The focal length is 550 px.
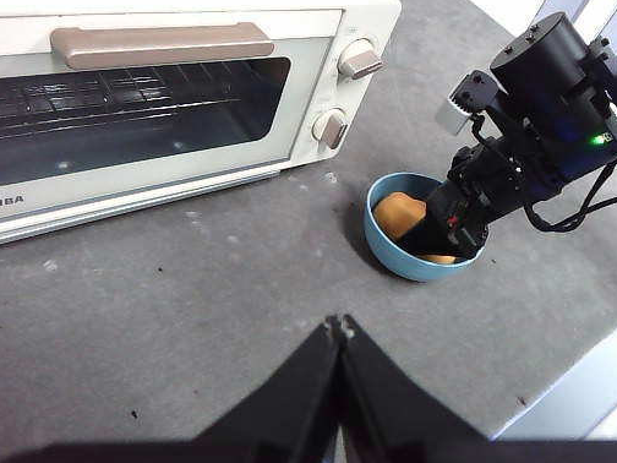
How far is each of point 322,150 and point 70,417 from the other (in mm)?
326

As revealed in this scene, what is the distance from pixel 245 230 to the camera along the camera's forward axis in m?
0.52

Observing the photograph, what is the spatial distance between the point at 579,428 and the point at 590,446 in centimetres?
51.4

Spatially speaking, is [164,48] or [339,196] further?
[339,196]

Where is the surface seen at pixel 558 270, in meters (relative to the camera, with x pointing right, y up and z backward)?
(0.283, -0.044, -0.618)

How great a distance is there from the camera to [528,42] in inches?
15.33

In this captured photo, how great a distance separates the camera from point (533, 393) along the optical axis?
1.611 ft

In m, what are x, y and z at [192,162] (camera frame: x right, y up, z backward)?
(-0.097, 0.059, -0.475)

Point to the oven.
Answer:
[135, 110]

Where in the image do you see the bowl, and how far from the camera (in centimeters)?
(397,255), 49.9 centimeters

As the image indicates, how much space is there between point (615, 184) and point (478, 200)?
0.43 metres

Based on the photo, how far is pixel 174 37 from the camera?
347 mm

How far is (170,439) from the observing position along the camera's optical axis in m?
0.38

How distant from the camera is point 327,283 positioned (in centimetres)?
50.5

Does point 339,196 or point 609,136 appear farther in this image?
point 339,196

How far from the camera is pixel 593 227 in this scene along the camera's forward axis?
69.3 centimetres

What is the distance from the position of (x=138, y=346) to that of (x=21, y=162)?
14.9 cm

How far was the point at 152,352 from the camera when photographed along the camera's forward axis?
16.30 inches

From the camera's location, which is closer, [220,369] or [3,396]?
[3,396]
